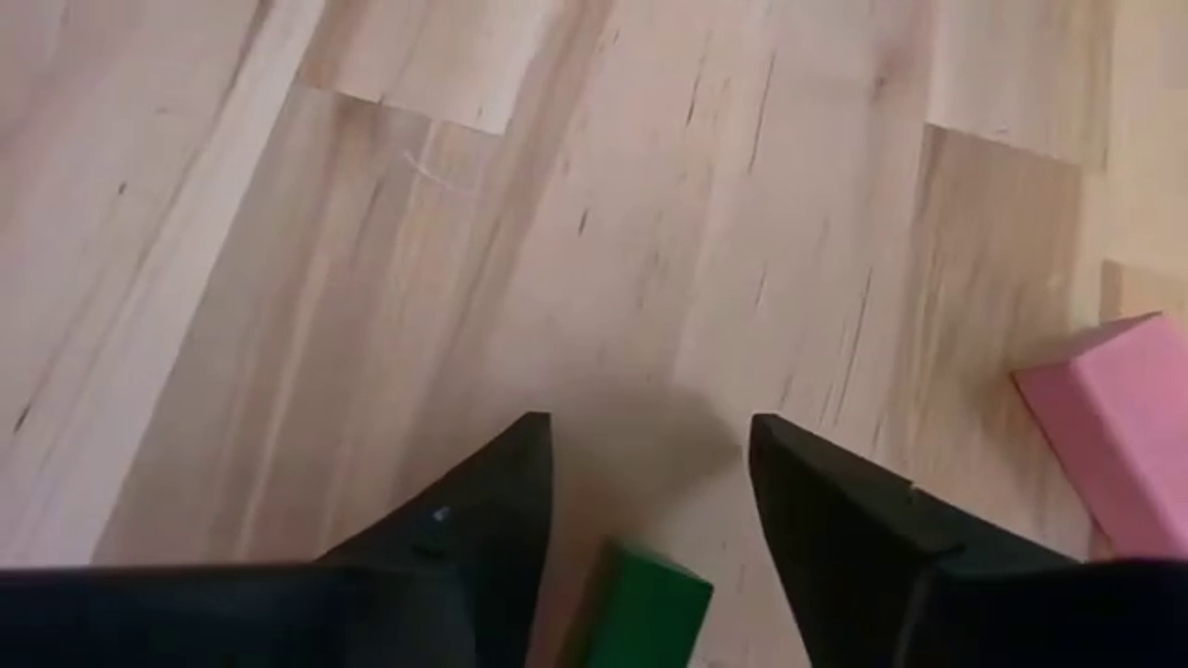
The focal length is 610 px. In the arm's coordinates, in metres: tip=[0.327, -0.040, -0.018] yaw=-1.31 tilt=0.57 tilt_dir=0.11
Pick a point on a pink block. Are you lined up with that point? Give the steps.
Pink block: at (1114, 436)
Going straight down, the gripper lands at: (663, 436)
Gap right in the picture: about 0.071 m
Gap up in the picture: about 0.000 m
Picture right, in the arm's axes = (cos(yaw), sin(yaw)) = (cos(-1.31), sin(-1.31)) = (0.258, -0.966)
Picture up, in the arm's axes = (-sin(yaw), cos(yaw)) = (0.966, 0.258)
Move = gap right * picture right + gap up * picture up = 0.071 * (0.258, -0.966) + 0.000 * (0.966, 0.258) = (0.018, -0.069) m
Goal = tip + move = (0.327, -0.040) + (0.018, -0.069) = (0.345, -0.109) m
Distance to move = sqrt(0.018^2 + (-0.069)^2) = 0.071 m
Lined up (within 0.02 m)? 0.071 >= 0.02, so no
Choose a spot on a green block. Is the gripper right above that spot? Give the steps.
Green block: at (639, 603)
Going straight down, the gripper lands at: (663, 436)
Gap right in the picture: about -0.007 m
Gap up in the picture: about -0.025 m
Picture right, in the arm's axes = (cos(yaw), sin(yaw)) = (cos(-1.31), sin(-1.31)) = (0.258, -0.966)
Picture up, in the arm's axes = (-sin(yaw), cos(yaw)) = (0.966, 0.258)
Move = gap right * picture right + gap up * picture up = -0.007 * (0.258, -0.966) + (-0.025) * (0.966, 0.258) = (-0.026, 0.000) m
Goal = tip + move = (0.327, -0.040) + (-0.026, 0.000) = (0.301, -0.040) m
Distance to move = sqrt((-0.026)^2 + 0.000^2) = 0.026 m
Lined up (within 0.02 m)? 0.026 >= 0.02, so no
